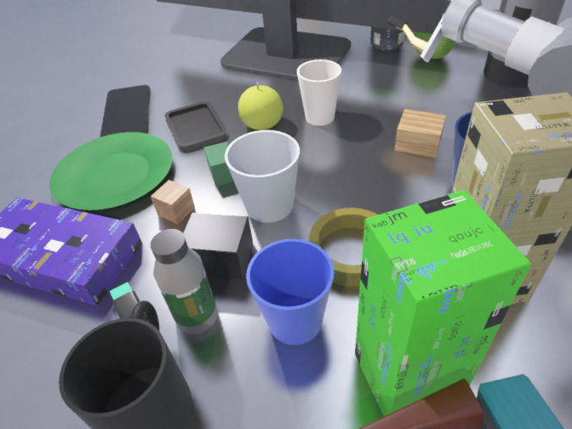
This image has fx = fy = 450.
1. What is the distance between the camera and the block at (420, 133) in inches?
24.3
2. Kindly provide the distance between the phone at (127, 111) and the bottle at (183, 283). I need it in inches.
18.0
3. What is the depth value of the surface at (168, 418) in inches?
14.7
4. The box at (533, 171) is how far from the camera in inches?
13.0
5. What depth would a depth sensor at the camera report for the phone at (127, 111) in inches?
30.0
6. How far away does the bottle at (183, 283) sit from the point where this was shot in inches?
16.1
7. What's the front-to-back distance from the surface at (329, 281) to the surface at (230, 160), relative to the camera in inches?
5.4
